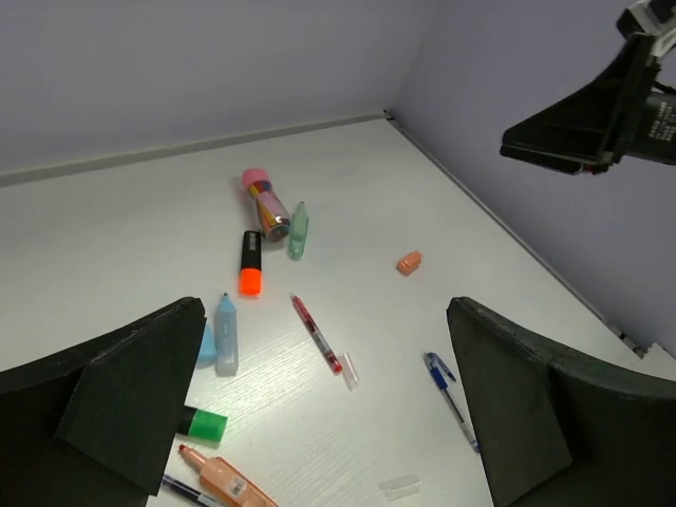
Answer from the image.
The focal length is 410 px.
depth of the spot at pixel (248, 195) 0.618 metres
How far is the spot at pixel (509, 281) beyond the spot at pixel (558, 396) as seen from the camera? 0.643 metres
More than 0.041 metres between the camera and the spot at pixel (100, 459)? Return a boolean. true
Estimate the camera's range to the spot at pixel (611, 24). 0.636 metres
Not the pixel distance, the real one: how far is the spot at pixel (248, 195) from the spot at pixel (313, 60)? 0.304 metres
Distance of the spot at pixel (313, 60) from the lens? 0.741 metres
